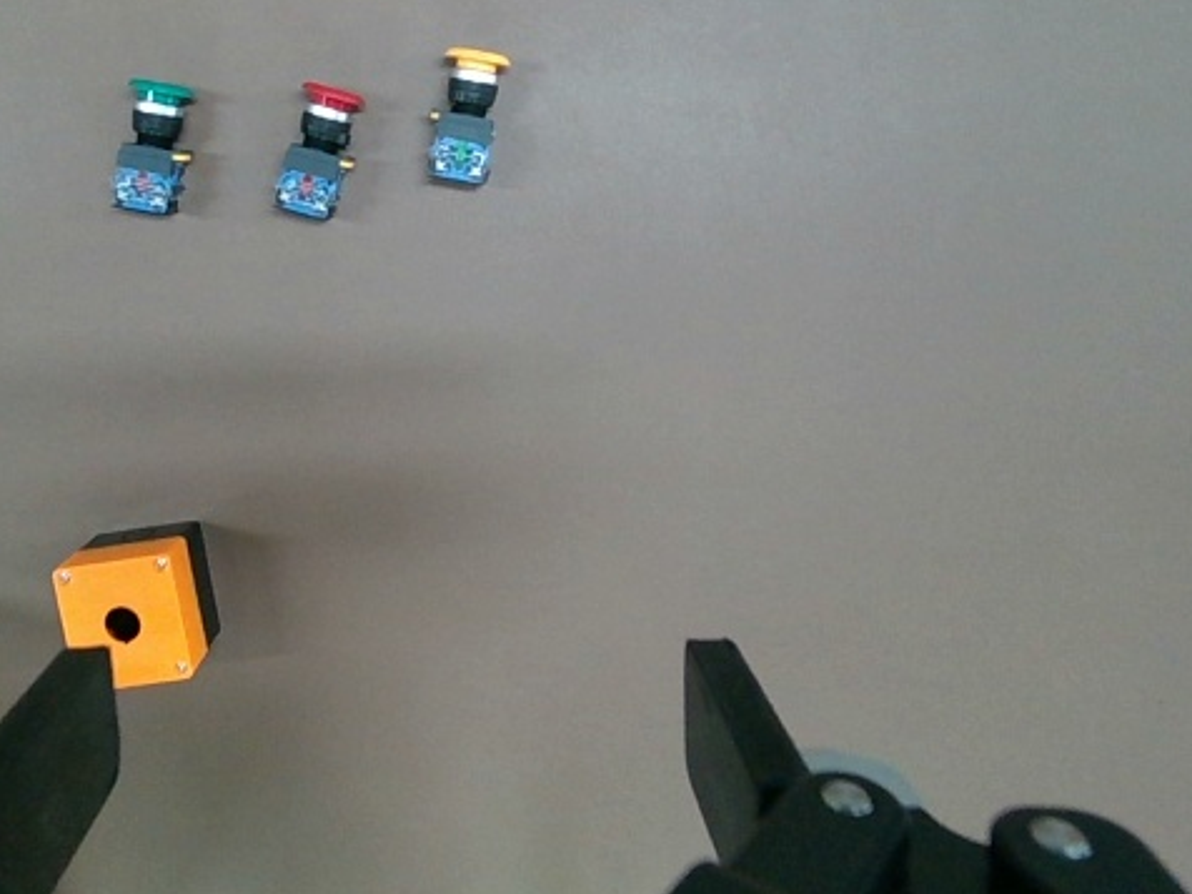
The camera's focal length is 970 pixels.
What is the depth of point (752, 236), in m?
0.599
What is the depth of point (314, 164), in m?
0.571
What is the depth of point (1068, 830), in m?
0.095
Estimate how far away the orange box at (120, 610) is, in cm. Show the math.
Physical size: about 8.8 cm
Edges: (61, 620), (212, 595)
Size in the image = sqrt((212 - 61)^2 + (620 - 595)^2) = 153 px
Depth = focal length * physical size / size in the image = 970 * 8.8 / 153 = 55.8 cm
